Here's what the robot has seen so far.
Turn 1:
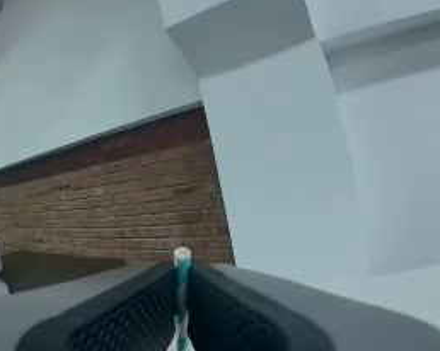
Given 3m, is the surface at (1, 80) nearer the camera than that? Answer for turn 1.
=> Yes
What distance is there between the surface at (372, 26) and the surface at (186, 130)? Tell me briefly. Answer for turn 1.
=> It comes to 0.779m.
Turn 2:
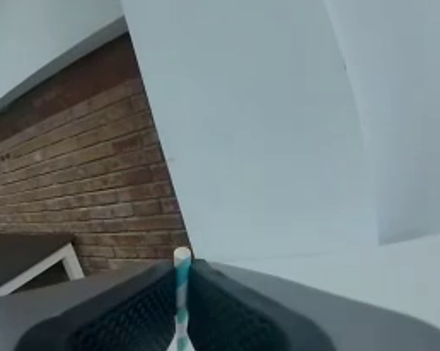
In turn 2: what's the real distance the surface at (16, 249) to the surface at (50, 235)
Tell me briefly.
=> Around 0.175m.
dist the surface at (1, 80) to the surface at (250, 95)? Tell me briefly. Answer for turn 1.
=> I'd say 1.867m.
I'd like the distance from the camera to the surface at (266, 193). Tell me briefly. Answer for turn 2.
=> I'd say 0.517m.
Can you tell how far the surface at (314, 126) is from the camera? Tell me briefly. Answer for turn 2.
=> 0.452m or so.
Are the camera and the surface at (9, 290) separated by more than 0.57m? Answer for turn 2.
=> Yes
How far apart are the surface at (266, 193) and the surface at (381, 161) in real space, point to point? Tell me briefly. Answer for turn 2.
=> roughly 0.322m
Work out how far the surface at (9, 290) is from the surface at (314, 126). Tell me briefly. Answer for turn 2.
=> Close to 1.081m.
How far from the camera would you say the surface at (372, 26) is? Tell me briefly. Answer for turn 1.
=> The camera is 0.638m from the surface at (372, 26).
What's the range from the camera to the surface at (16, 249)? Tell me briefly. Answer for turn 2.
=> I'd estimate 0.971m.
